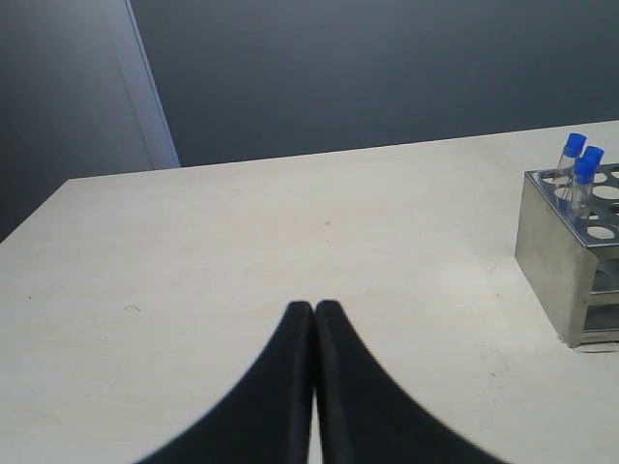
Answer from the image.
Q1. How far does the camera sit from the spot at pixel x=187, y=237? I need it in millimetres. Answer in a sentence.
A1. The spot at pixel x=187, y=237 lies at roughly 559 mm from the camera.

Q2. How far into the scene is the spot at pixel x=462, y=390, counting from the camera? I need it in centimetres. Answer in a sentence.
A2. The distance between the lens and the spot at pixel x=462, y=390 is 33.2 cm.

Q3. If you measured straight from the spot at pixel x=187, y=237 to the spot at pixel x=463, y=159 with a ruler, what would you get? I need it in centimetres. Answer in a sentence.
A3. The real-world distance between the spot at pixel x=187, y=237 and the spot at pixel x=463, y=159 is approximately 37.8 cm.

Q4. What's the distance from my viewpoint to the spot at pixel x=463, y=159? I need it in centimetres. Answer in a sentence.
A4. Measured from the camera, the spot at pixel x=463, y=159 is 64.9 cm away.

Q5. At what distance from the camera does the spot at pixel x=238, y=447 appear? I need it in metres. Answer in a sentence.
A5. From the lens, the spot at pixel x=238, y=447 is about 0.061 m away.

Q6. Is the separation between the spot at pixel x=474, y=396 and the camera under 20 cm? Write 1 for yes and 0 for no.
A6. 0

